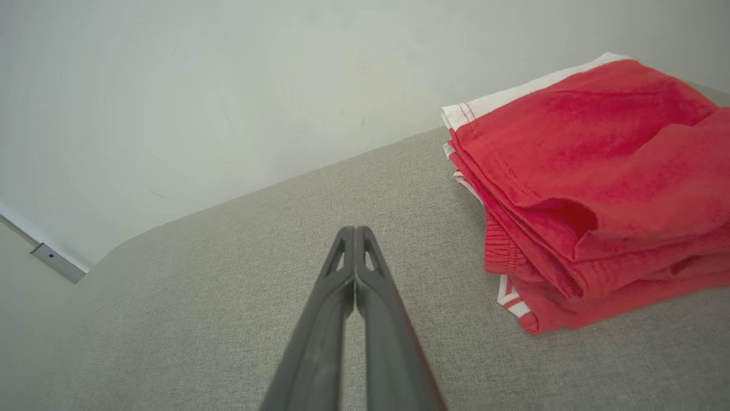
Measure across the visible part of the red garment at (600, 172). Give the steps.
Actual size ≈ 14.9 cm
Edges: (573, 75), (638, 306)
Size in the image = √((638 − 573)² + (306 − 75)²) = 240 px
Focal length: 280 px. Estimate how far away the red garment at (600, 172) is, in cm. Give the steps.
Depth = focal length × actual size ÷ size in the image = 280 × 14.9 ÷ 240 = 17.4 cm
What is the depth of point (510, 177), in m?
0.171
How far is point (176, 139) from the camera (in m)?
0.611
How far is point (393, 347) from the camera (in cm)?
6.0
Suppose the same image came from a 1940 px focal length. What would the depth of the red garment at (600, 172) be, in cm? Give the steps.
Depth = focal length × actual size ÷ size in the image = 1940 × 14.9 ÷ 240 = 120.4 cm
